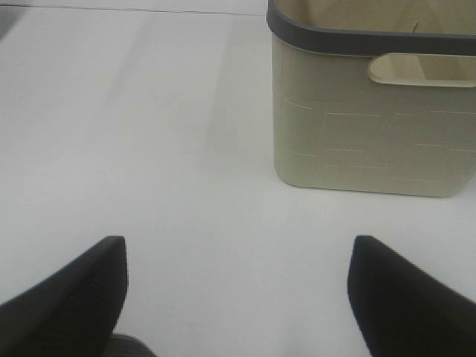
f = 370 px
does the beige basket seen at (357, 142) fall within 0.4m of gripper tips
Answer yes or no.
Yes.

